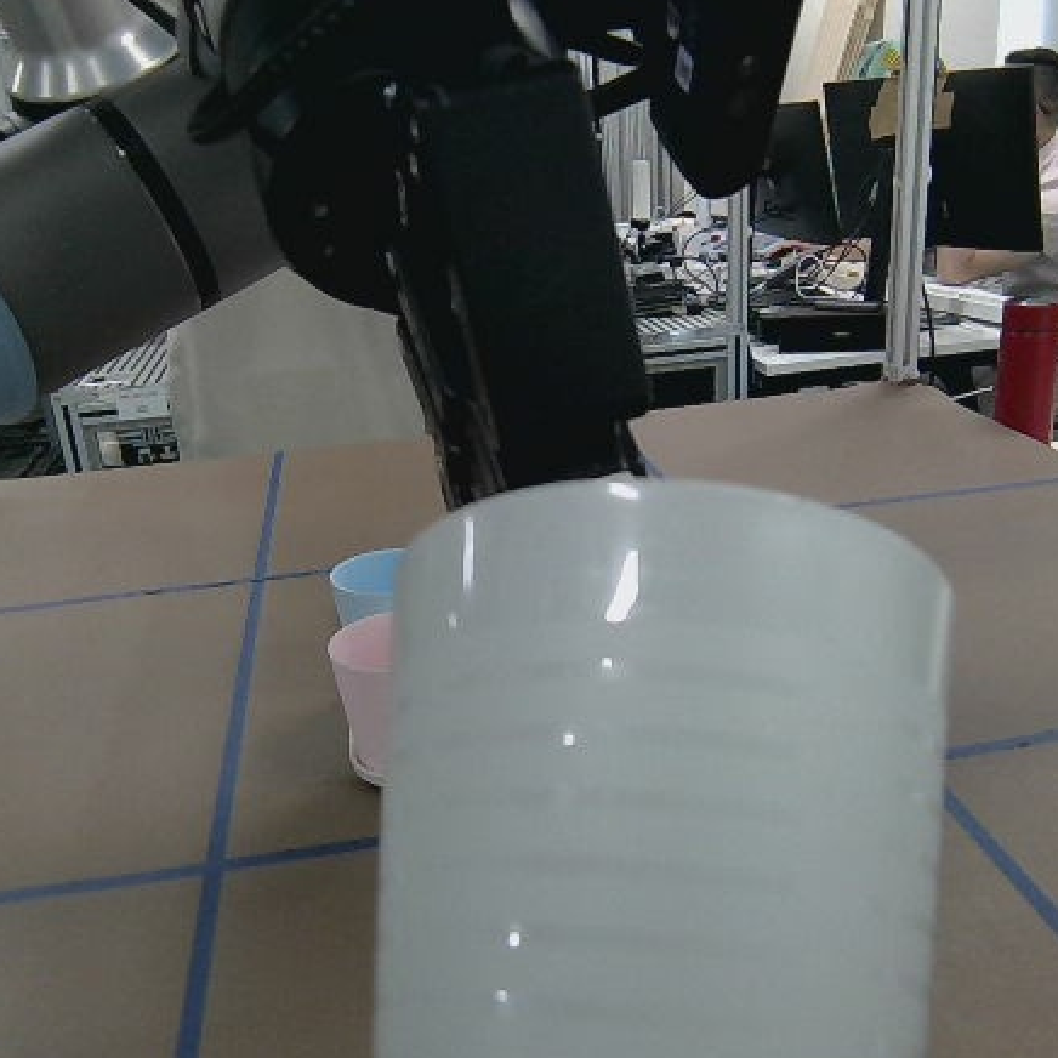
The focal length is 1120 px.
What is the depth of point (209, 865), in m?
0.605
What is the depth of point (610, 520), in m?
0.135
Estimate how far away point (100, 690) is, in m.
0.804
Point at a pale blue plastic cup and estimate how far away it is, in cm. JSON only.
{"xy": [365, 578], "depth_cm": 77.3}
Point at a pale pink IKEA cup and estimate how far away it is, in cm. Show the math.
Position in the image: (365, 644)
Opposite edges: (360, 619), (360, 775)
Apparent span = 775 − 619 = 156 px
True span ≈ 9.3 cm
Distance = focal length × true span / apparent span = 1120 × 9.3 / 156 = 66.8 cm
